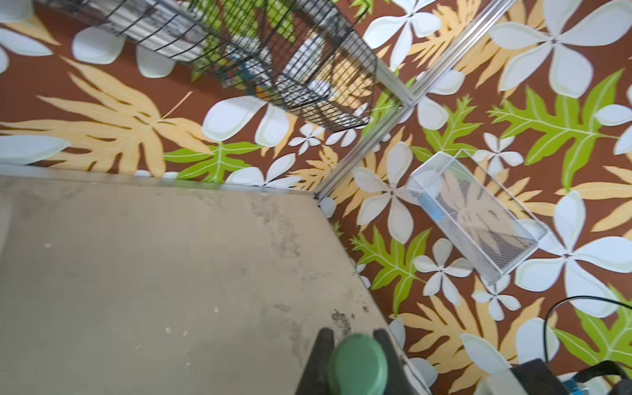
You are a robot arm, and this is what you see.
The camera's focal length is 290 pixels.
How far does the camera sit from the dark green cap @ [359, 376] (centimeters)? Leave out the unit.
6.2
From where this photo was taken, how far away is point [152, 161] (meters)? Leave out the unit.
0.546
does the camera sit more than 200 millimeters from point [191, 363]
yes
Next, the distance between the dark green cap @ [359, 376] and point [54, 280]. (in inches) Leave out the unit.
16.9
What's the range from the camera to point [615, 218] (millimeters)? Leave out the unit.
504
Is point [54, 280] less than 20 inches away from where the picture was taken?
yes
